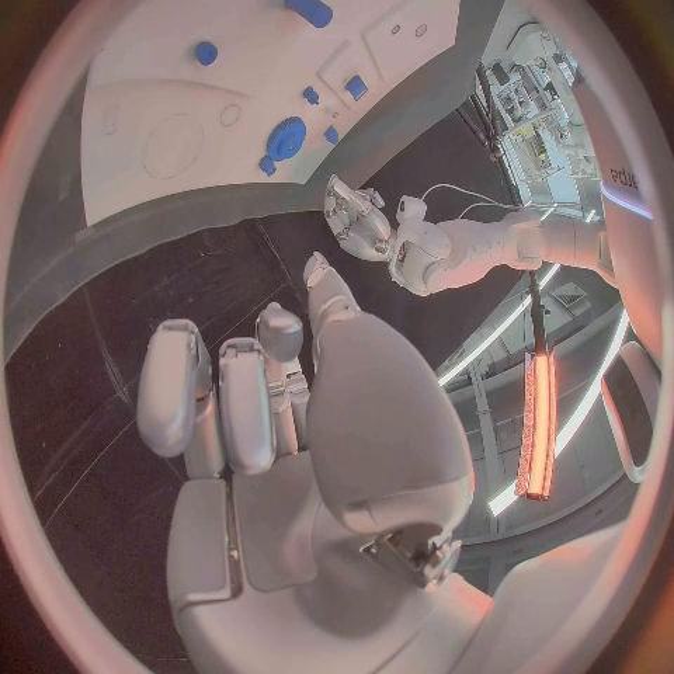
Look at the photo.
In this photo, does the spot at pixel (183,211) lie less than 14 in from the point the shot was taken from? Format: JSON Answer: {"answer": true}
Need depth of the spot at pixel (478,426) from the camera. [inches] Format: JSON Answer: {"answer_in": 81.5}
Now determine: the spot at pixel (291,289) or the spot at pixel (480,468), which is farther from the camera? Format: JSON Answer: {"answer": "spot at pixel (480,468)"}
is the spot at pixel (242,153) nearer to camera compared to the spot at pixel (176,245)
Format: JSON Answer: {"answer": true}
